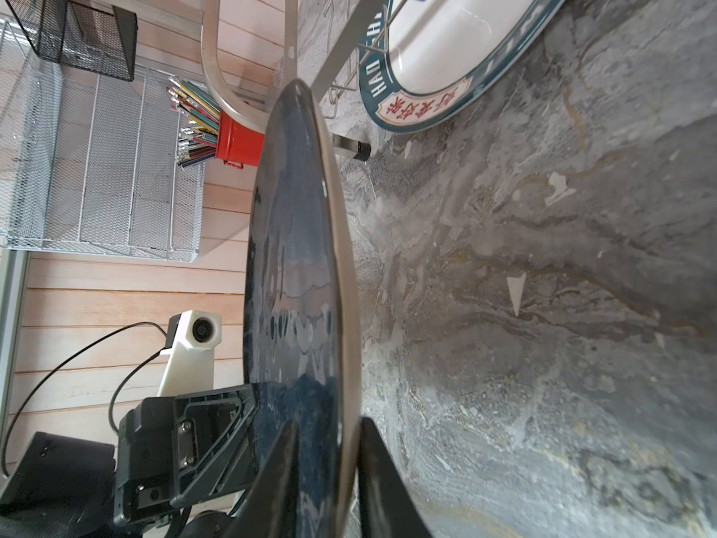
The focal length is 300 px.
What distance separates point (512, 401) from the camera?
162 mm

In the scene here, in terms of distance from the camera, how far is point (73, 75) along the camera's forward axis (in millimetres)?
525

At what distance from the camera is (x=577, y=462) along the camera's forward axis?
139 mm

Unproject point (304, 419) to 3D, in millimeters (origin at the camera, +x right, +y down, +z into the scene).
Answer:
(-19, 47, 100)

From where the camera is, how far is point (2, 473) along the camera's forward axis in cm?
43.8

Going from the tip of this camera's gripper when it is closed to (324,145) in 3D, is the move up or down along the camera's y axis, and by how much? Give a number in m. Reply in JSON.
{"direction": "up", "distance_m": 0.081}

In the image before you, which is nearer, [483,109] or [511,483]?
[511,483]

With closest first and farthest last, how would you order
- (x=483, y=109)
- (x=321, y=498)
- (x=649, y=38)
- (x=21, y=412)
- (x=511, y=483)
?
(x=321, y=498) → (x=649, y=38) → (x=511, y=483) → (x=483, y=109) → (x=21, y=412)

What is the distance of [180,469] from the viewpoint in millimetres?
193

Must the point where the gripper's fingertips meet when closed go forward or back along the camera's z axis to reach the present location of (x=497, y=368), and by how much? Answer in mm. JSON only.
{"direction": "forward", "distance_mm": 76}

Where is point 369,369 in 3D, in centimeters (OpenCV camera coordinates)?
(0.8, 8.3, 27.0)

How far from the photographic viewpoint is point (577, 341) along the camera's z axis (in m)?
0.140

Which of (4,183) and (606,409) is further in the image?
(4,183)

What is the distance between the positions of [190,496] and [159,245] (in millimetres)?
460

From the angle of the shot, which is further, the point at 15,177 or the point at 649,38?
the point at 15,177

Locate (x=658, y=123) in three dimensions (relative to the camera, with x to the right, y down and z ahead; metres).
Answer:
(0.109, -0.050, 0.123)

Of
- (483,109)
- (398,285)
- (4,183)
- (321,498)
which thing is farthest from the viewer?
(4,183)

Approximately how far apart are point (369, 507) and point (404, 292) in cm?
17.5

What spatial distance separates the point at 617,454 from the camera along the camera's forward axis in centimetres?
12.8

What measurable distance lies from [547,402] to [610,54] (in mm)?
142

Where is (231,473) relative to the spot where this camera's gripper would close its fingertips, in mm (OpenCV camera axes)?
(-77, 84, 108)

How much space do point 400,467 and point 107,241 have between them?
546mm

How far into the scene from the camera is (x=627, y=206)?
12.9 cm

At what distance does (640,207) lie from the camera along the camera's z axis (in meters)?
0.125

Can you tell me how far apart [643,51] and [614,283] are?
0.083m

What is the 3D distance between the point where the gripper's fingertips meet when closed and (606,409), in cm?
11.5

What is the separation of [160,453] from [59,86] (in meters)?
0.680
